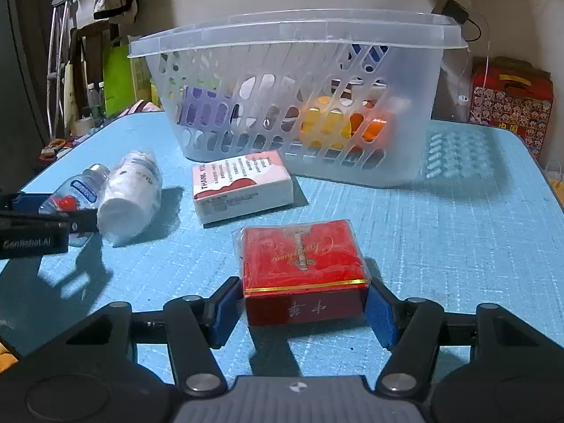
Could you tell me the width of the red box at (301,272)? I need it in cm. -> The physical width of the red box at (301,272) comes out to 5.1 centimetres.
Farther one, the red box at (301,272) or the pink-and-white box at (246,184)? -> Comparing how far the red box at (301,272) and the pink-and-white box at (246,184) are from the camera, the farther is the pink-and-white box.
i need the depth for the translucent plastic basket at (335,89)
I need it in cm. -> Looking through the camera, the translucent plastic basket at (335,89) is about 21.9 centimetres away.
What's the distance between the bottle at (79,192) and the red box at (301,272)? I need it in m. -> Measured point to point, the bottle at (79,192) and the red box at (301,272) are 0.189 metres apart.
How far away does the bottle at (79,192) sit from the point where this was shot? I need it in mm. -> The camera is separated from the bottle at (79,192) by 212 millimetres.
